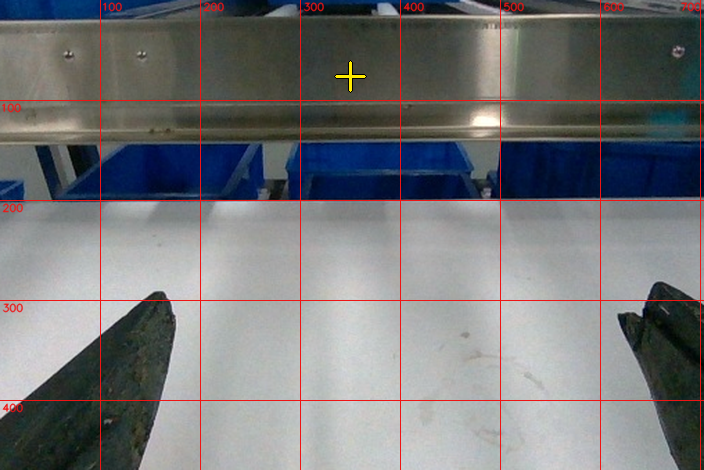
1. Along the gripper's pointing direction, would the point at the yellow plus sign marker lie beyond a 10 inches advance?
yes
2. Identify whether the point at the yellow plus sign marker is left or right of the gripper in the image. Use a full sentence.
Compared with the jaws, the point at the yellow plus sign marker is off to the left.
